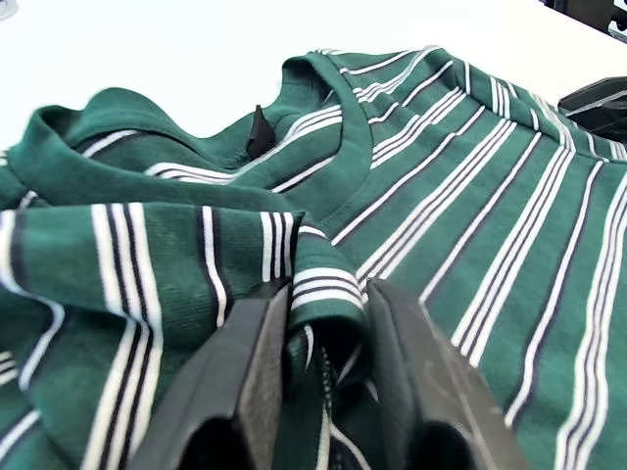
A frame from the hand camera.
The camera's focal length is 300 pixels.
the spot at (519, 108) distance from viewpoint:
20.4 centimeters
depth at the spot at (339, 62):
16.9 centimeters
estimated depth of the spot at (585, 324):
10.4 centimeters
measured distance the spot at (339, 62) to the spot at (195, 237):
14.4 centimeters
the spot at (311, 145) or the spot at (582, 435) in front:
the spot at (582, 435)
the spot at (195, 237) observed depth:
8.2 centimeters
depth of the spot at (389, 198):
12.8 centimeters
